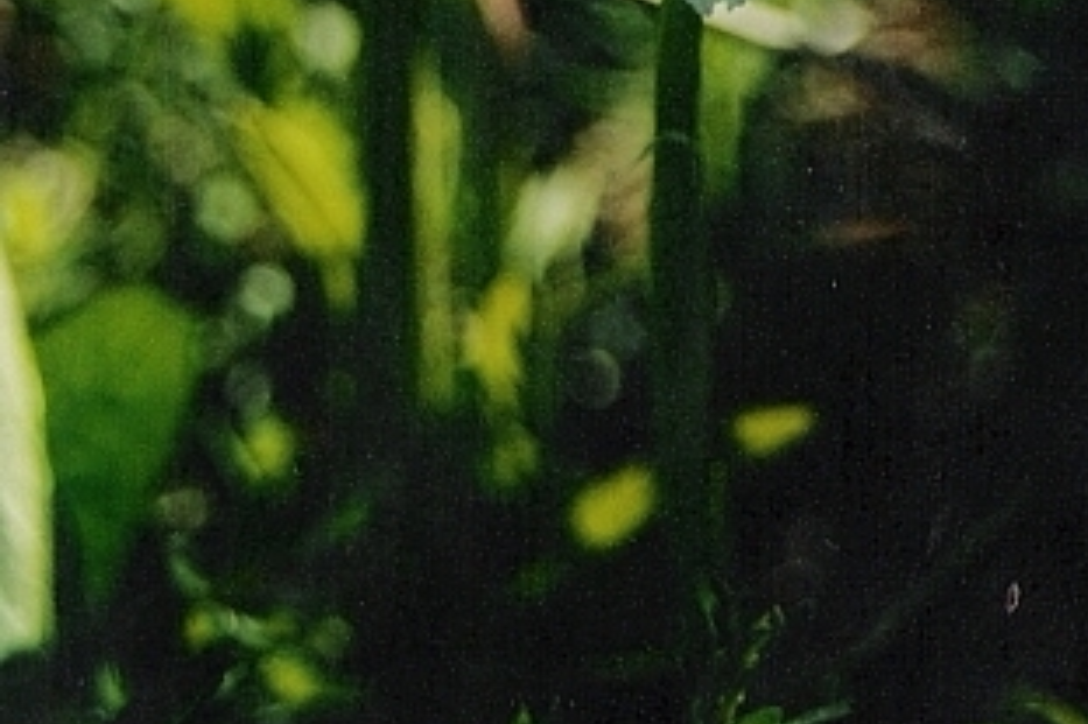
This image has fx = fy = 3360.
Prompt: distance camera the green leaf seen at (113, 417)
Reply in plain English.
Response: The depth at the green leaf seen at (113, 417) is 40.2 cm.

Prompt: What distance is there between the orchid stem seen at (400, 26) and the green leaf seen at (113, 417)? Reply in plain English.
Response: The 3D distance between the orchid stem seen at (400, 26) and the green leaf seen at (113, 417) comes to 5.9 cm.

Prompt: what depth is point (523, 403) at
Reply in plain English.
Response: The camera's distance to point (523, 403) comes out to 40.7 cm.

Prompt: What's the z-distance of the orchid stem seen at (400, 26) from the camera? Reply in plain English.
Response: Measured from the camera, the orchid stem seen at (400, 26) is 39.8 cm away.

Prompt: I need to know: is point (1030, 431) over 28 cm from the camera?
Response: yep

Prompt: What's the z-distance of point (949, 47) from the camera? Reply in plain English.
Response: The camera is separated from point (949, 47) by 42.3 cm.

